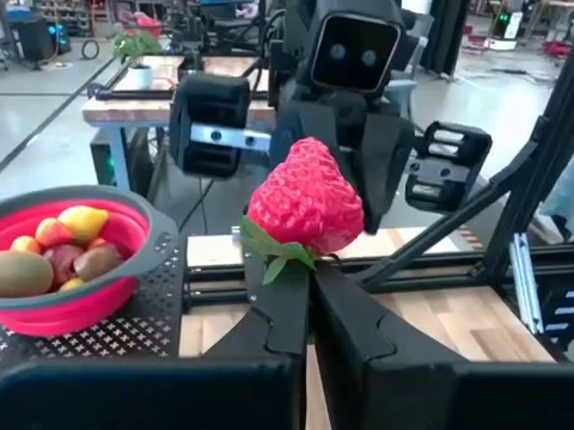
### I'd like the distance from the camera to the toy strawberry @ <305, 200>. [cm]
Roughly 10.1 centimetres.

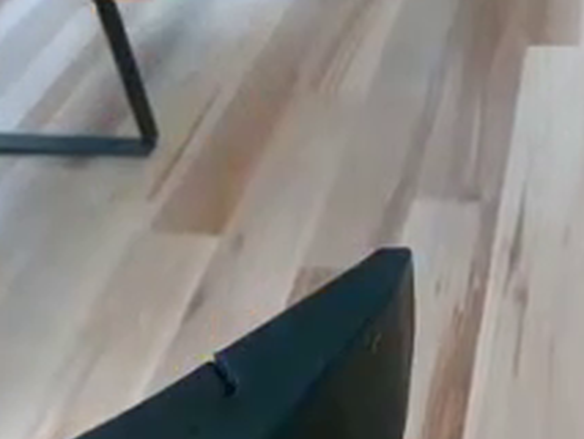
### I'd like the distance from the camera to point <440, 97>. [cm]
Roughly 50.8 centimetres.

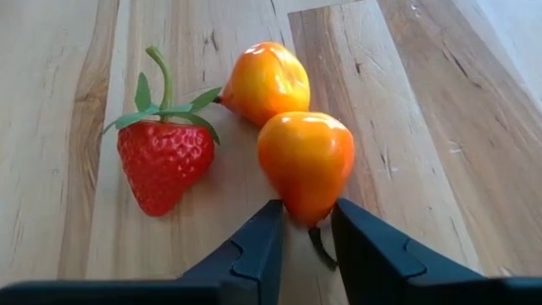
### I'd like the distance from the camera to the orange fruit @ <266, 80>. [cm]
Roughly 10.7 centimetres.

